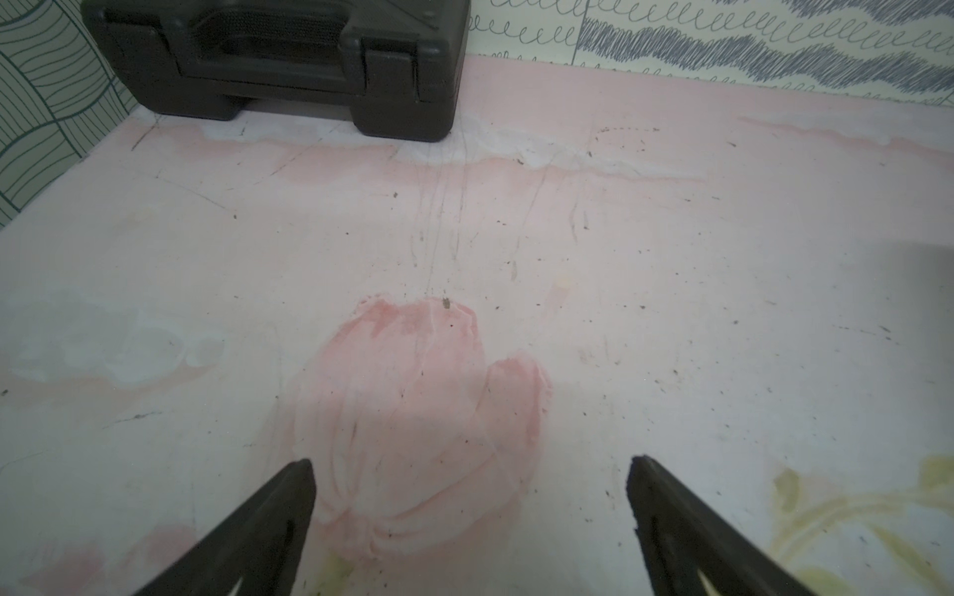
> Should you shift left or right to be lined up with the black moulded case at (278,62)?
Confirmed: left.
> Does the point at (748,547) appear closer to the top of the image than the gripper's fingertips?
No.
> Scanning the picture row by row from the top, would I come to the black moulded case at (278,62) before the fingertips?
Yes.
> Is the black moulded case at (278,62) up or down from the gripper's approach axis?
The gripper should go up.
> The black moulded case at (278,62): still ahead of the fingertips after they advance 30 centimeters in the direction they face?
no
